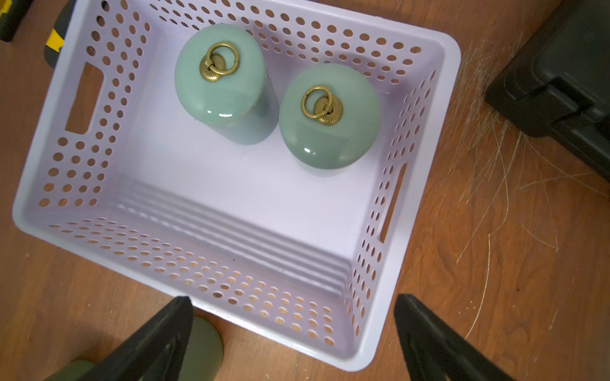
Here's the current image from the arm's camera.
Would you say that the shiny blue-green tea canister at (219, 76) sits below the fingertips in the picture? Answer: No
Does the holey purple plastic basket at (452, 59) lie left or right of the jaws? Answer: Right
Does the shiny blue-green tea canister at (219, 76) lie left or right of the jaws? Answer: Left
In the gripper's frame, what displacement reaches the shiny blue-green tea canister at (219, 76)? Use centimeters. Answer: Left: 6.1 cm; up: 8.6 cm; forward: 12.1 cm
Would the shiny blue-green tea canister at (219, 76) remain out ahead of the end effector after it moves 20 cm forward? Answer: No
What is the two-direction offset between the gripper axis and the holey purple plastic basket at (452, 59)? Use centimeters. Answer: Right: 11.6 cm; up: 9.7 cm
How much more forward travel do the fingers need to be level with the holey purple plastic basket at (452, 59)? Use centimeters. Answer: Roughly 12.2 cm
